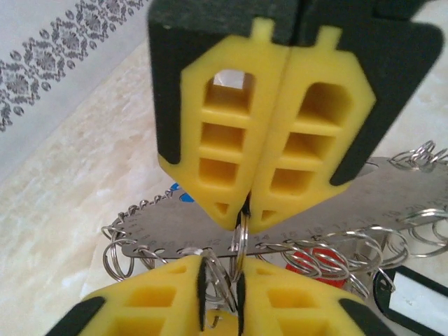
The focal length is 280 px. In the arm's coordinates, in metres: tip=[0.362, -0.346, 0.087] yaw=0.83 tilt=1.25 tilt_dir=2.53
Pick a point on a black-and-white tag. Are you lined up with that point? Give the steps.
Black-and-white tag: pixel (413, 301)
Where the gripper would land, going straight down: (272, 326)
Offset right in the picture ~ 0.065 m
Offset up in the picture ~ 0.003 m
Picture right, in the arm's axes = (cos(yaw), sin(yaw)) = (cos(0.83), sin(0.83)) = (0.675, 0.738)
Picture up, in the arm's axes = (-sin(yaw), cos(yaw)) = (-0.738, 0.675)
Move = offset right * picture right + offset up * picture up = 0.065 * (0.675, 0.738) + 0.003 * (-0.738, 0.675) = (0.042, 0.050) m
New position = tip + move = (0.362, -0.346) + (0.042, 0.050) = (0.404, -0.296) m
Distance to move = sqrt(0.042**2 + 0.050**2) = 0.065 m
Lined up (within 0.02 m)? 0.065 >= 0.02, so no
